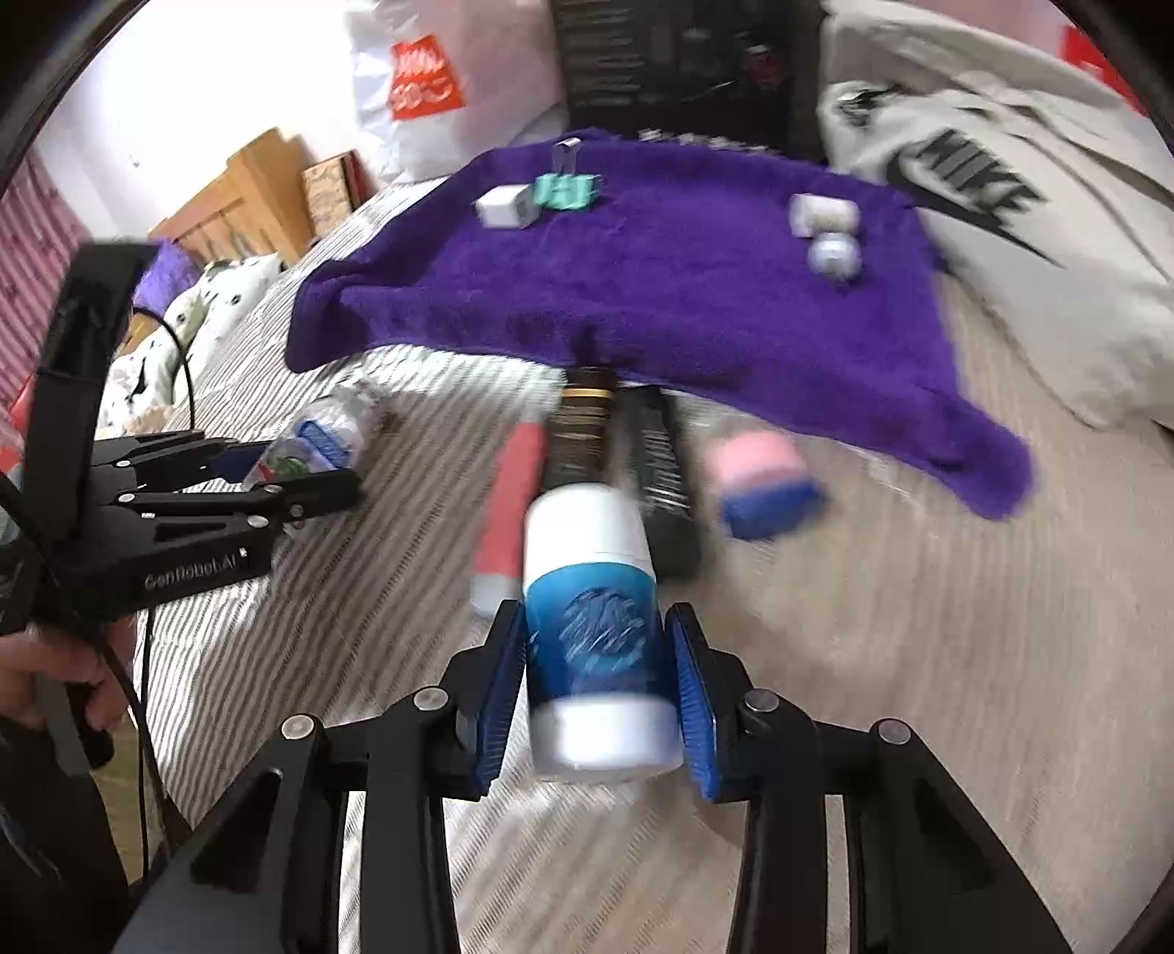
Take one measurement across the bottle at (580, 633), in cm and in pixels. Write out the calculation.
Physical span ≈ 3.2 cm
Endpoints: (527, 638), (661, 626)
Apparent span = √((661 − 527)² + (638 − 626)²) = 135 px
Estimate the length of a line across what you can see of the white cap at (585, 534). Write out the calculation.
Physical span ≈ 3.2 cm
Endpoints: (525, 540), (643, 529)
Apparent span = √((643 − 525)² + (540 − 529)²) = 119 px
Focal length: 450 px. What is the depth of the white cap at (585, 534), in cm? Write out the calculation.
Depth = focal length × physical span / apparent span = 450 × 3.2 / 119 = 12.1 cm
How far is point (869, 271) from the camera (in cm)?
20.8
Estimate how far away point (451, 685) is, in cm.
8.1
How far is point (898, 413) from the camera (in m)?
0.134
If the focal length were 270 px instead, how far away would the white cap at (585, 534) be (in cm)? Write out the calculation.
Depth = focal length × physical span / apparent span = 270 × 3.2 / 119 = 7.3 cm
